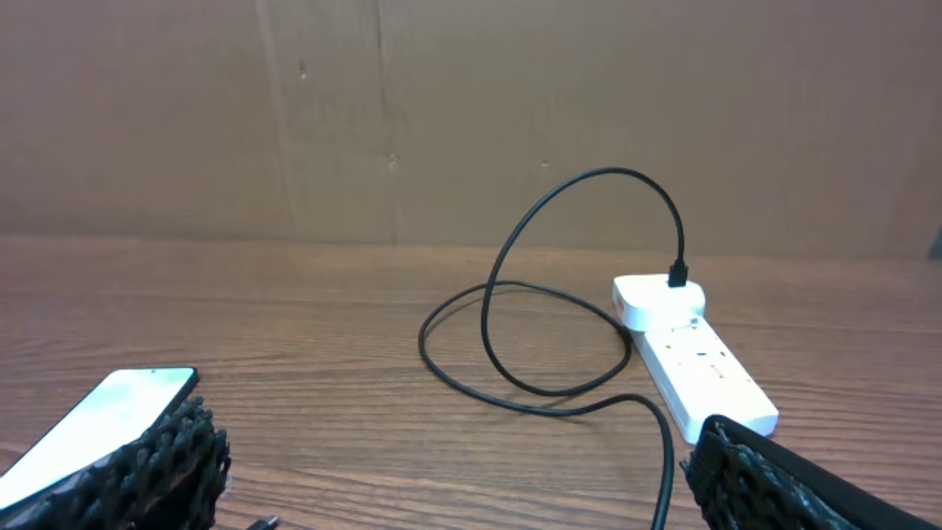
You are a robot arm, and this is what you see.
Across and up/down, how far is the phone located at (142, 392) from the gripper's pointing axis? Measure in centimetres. 25.6 centimetres left / 17.5 centimetres down
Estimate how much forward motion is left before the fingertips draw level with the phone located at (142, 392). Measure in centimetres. about 22.1 centimetres
